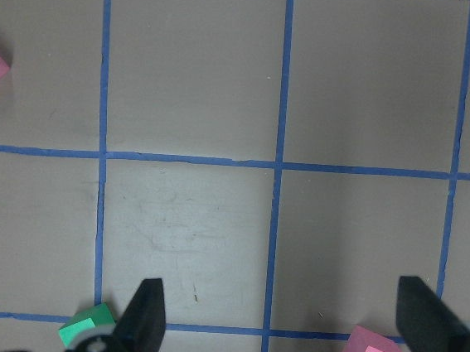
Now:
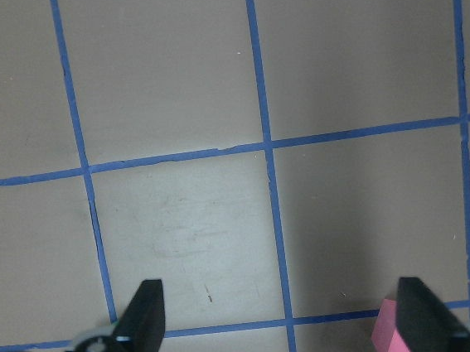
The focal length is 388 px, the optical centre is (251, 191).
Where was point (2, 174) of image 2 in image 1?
[19, 142]
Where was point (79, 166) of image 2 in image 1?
[97, 149]
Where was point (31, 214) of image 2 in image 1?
[39, 186]
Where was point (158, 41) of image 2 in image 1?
[198, 51]
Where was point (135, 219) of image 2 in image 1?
[140, 209]
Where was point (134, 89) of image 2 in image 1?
[166, 89]
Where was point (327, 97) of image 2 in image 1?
[340, 133]
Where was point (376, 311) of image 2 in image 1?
[347, 335]
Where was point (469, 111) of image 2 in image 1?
[459, 170]
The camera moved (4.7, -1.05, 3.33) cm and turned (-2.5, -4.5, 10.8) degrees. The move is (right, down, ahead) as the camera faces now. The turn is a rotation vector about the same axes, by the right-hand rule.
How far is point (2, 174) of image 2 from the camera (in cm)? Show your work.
Match in image 1: (19, 142)
Lens distortion: small
Corrected for the turn = (19, 142) rotated by (2.5, 4.5, -10.8) degrees = (51, 167)
Shift in x = 51 − 2 = 49 px
Pixels from centre = 51 − 251 = -200 px
Depth = (focal length × move right − pixels from centre × move ahead) ÷ shift = (388 × 4.7 − (-200) × 3.33) ÷ 49 = (1823.6 − (-666)) ÷ 49 = 2489.6 ÷ 49 = 50.8 cm
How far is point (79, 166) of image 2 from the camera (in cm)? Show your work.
Match in image 1: (97, 149)
Lens distortion: small
Corrected for the turn = (97, 149) rotated by (2.5, 4.5, -10.8) degrees = (124, 159)
Shift in x = 124 − 79 = 45 px
Pixels from centre = 124 − 251 = -127 px
Depth = (focal length × move right − pixels from centre × move ahead) ÷ shift = (388 × 4.7 − (-127) × 3.33) ÷ 45 = (1823.6 − (-422.91)) ÷ 45 = 2246.51 ÷ 45 = 49.9 cm
